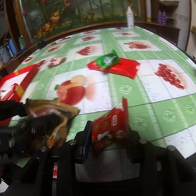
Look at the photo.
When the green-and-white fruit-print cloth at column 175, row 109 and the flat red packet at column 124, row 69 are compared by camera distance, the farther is the flat red packet.
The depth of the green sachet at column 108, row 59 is 8 inches.
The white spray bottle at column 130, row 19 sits 20 inches from the camera.
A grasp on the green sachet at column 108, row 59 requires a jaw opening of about 2 inches.
